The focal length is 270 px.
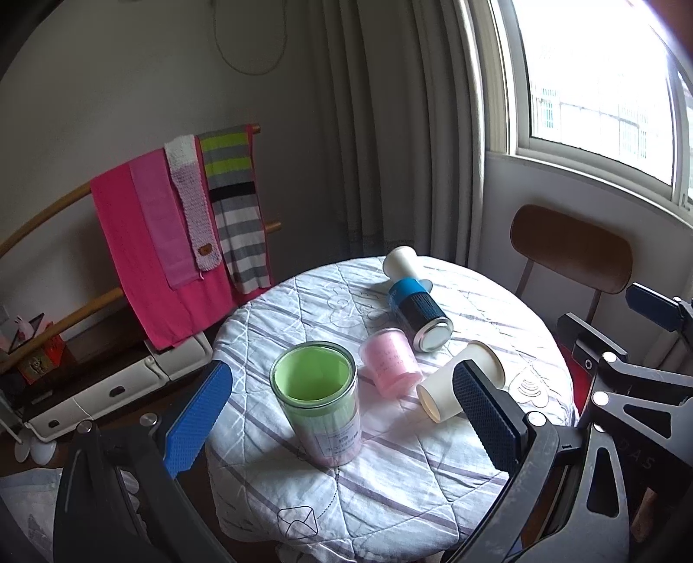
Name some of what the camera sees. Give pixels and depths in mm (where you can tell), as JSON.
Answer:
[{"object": "towel rack", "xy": [72, 320]}, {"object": "green glass jar", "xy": [318, 401]}, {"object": "quilted table cover", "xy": [390, 490], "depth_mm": 202}, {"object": "pink cup", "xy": [391, 367], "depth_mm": 286}, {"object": "white paper cup", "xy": [442, 384], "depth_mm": 249}]

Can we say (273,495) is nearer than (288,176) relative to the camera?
Yes

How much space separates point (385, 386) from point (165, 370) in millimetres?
1198

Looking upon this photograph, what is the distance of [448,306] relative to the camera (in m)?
0.431

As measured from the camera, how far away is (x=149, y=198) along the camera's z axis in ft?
2.592

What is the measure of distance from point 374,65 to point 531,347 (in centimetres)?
113.9

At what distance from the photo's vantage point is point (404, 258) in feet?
1.526

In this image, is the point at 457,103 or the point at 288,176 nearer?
the point at 457,103

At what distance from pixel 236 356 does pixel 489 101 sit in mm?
1029

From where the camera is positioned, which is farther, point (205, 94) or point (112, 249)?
point (205, 94)

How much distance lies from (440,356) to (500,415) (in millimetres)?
298

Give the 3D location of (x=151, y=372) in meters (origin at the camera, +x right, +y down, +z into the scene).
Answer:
(-0.897, 0.412, 0.984)

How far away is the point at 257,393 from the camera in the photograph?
1.060 ft

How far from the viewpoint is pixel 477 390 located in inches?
3.30

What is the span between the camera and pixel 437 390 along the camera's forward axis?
24.5 cm

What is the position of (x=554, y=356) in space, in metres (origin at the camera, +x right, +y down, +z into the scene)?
(0.325, 0.108, 0.297)

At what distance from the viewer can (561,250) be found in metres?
0.592

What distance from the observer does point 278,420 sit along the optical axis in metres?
0.287
